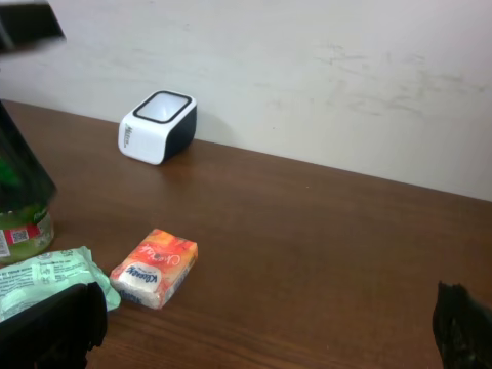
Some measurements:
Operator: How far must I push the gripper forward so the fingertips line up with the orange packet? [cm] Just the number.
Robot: 16.2
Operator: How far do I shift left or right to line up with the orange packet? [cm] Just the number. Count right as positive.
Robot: -10.1
